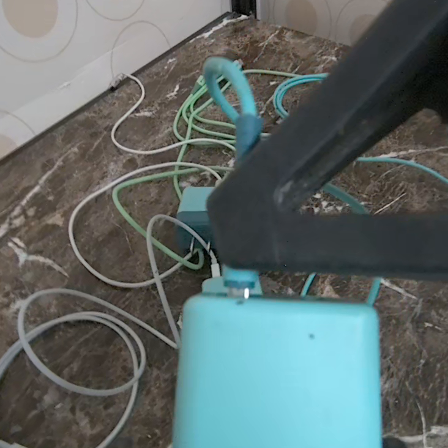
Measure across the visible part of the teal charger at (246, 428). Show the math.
Actual size ~ 3.8 cm
Edges: (174, 425), (381, 436)
Size in the image = sqrt((381 - 174)**2 + (436 - 425)**2) = 207 px
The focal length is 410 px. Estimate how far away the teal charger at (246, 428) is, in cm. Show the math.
Depth = focal length * actual size / size in the image = 410 * 3.8 / 207 = 7.5 cm
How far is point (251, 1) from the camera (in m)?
0.65
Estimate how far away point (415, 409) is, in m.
0.25
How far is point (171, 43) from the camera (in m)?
0.59
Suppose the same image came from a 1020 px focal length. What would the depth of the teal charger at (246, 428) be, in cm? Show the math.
Depth = focal length * actual size / size in the image = 1020 * 3.8 / 207 = 18.7 cm
